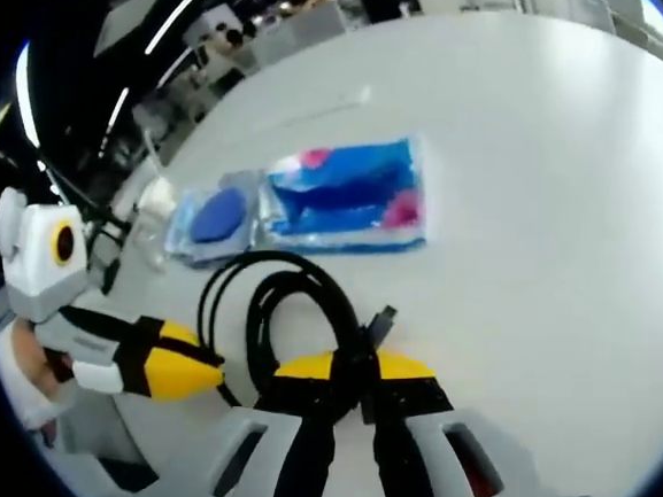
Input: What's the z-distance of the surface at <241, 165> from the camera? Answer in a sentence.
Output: The surface at <241, 165> appears at a camera distance of 0.331 meters.
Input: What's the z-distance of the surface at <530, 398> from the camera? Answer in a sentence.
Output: The surface at <530, 398> appears at a camera distance of 0.076 meters.
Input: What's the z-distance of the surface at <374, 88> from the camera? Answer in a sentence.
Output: The surface at <374, 88> appears at a camera distance of 0.278 meters.
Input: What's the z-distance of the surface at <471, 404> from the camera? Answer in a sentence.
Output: The surface at <471, 404> appears at a camera distance of 0.092 meters.
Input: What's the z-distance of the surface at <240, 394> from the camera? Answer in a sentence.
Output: The surface at <240, 394> appears at a camera distance of 0.157 meters.
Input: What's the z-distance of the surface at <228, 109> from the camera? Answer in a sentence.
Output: The surface at <228, 109> appears at a camera distance of 0.619 meters.
